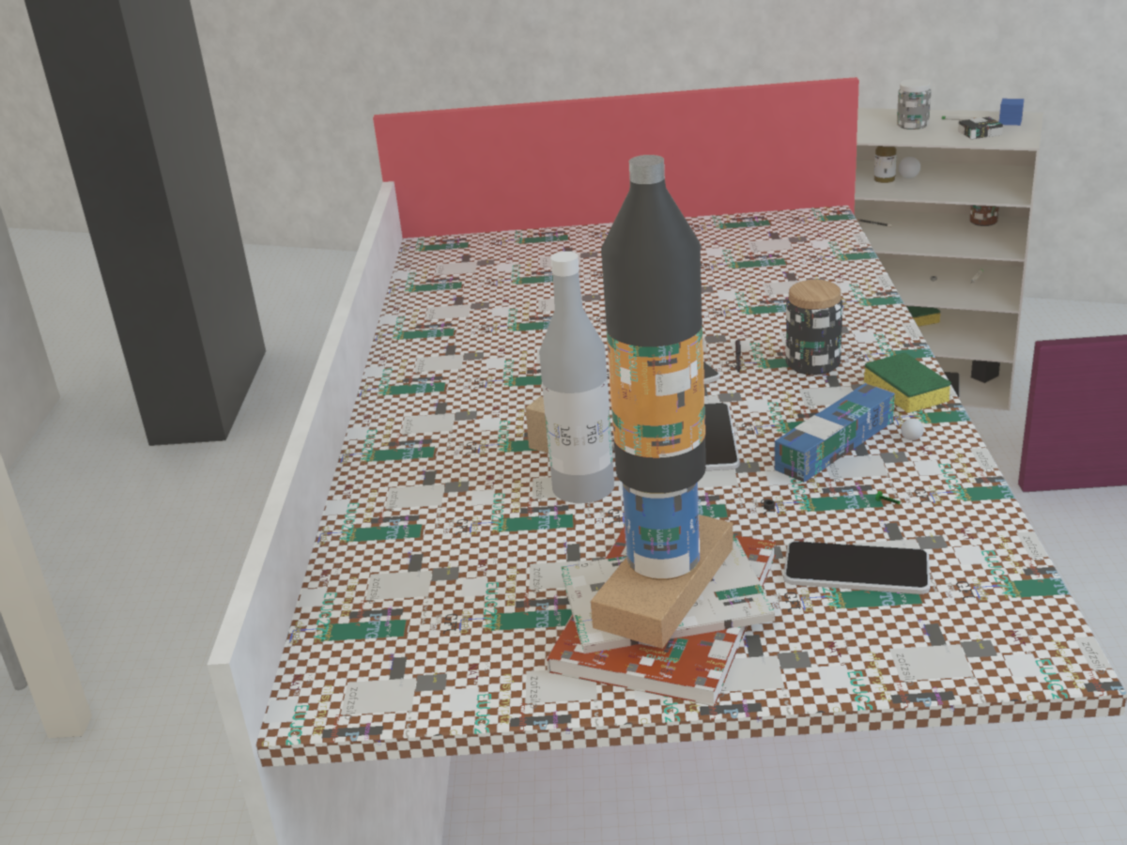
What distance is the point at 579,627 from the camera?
1262 millimetres

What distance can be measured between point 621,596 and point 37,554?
95.03 inches

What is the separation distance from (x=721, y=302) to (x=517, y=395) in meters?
0.404

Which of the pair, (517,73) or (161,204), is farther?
(517,73)

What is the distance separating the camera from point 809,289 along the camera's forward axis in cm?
171.2

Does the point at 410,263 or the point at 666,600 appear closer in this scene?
the point at 666,600

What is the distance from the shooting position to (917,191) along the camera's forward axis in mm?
3307

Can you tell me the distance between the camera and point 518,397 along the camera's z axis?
1751 mm

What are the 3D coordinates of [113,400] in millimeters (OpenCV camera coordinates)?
(-1396, -68, 3921)

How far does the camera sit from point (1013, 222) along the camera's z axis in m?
3.453

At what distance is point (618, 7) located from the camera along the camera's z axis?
4.039 m

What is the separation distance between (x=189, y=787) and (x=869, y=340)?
156.7 cm

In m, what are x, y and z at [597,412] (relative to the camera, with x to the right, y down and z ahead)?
(0.040, -0.011, 1.458)

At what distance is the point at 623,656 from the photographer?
1.235 m

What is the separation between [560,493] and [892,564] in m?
0.399

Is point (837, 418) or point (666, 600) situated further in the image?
point (837, 418)

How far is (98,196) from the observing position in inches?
128.85
